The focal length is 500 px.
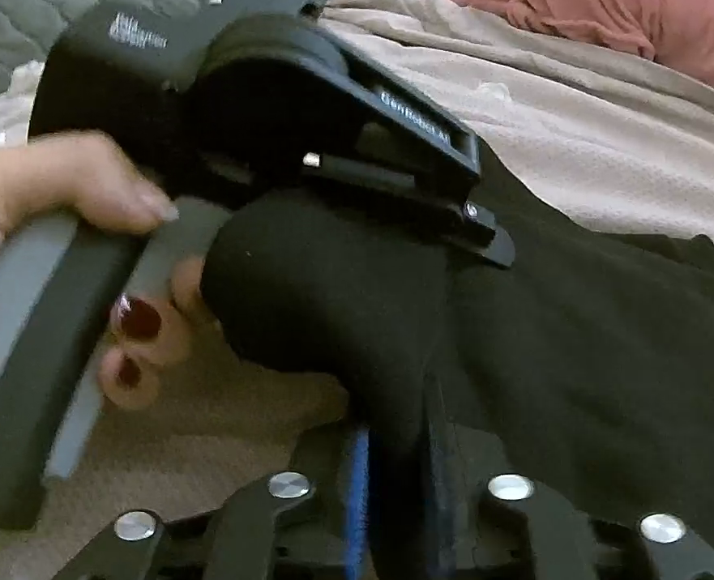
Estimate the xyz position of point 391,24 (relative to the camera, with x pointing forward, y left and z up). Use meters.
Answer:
(0.505, -0.035, 0.300)

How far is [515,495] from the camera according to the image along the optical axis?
7.4 centimetres

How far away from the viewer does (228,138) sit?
0.123 meters

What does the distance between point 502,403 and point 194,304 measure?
0.092 metres

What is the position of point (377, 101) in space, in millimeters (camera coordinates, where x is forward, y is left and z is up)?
(123, -5, 49)

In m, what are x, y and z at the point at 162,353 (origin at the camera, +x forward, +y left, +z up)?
(0.115, 0.048, -0.016)

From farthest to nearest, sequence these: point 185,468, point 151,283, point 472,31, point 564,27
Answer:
point 472,31, point 564,27, point 185,468, point 151,283

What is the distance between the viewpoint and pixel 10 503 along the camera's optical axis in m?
0.078

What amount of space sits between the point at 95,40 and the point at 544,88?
1.323 ft

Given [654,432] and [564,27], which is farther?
[564,27]

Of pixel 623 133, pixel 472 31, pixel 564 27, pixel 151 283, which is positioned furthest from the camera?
pixel 472 31

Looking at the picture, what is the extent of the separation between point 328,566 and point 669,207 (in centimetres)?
30.3

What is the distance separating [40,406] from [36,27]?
23.30 inches

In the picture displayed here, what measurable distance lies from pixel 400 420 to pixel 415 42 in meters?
0.498

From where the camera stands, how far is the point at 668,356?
0.162 meters

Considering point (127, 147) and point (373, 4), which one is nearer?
point (127, 147)

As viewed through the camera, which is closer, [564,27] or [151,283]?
[151,283]

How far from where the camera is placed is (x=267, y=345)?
120 mm

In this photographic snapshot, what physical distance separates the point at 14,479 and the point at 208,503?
7.0 centimetres

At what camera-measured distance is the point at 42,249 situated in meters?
0.102

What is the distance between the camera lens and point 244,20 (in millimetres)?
113

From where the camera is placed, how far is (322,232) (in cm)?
12.4

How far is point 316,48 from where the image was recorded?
11.3 cm
